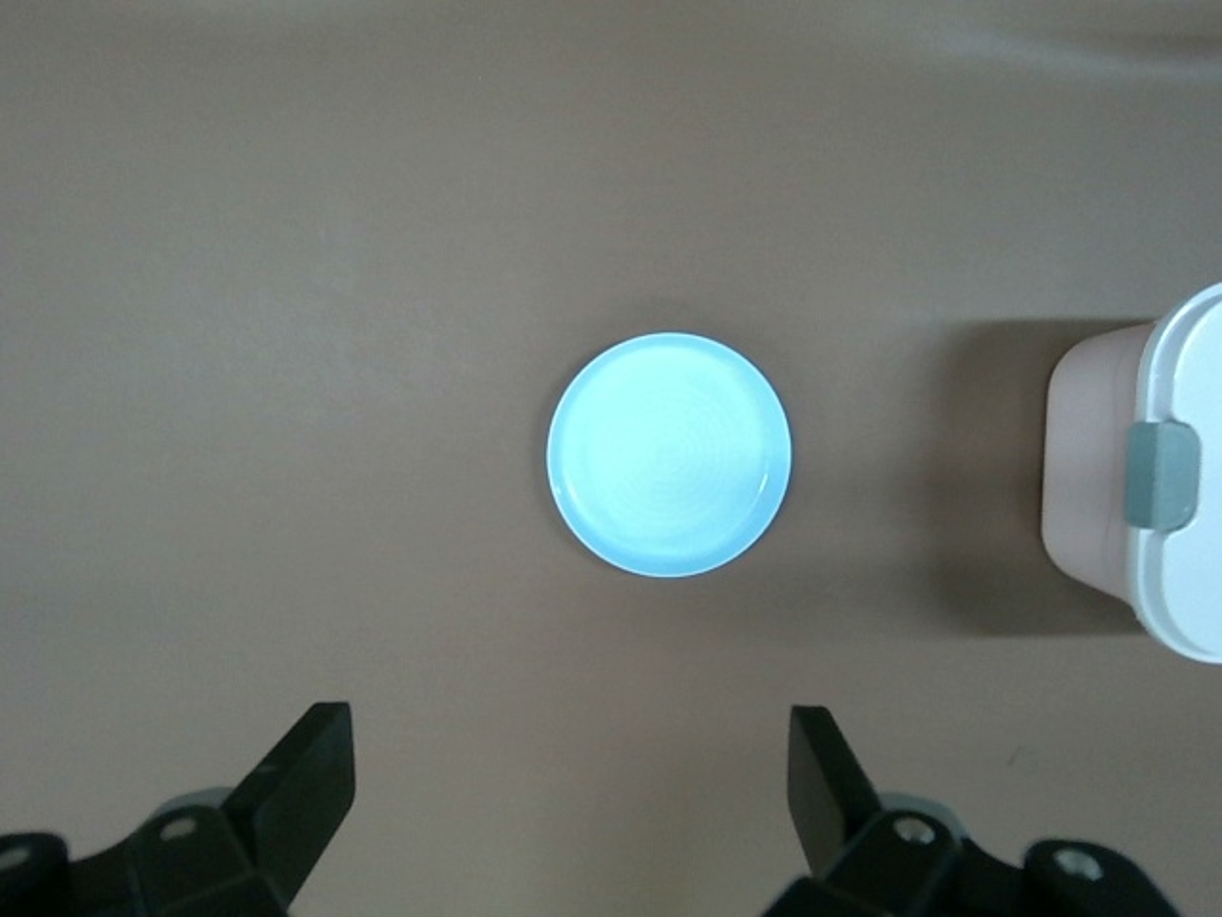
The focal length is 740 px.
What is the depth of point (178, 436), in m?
0.560
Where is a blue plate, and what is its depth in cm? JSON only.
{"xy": [669, 440], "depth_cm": 57.4}
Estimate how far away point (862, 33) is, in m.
0.563
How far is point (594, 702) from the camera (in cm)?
59.5
